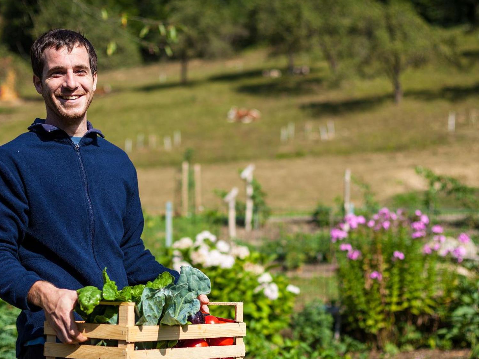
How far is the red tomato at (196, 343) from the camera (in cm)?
200.2
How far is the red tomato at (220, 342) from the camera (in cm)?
207.8
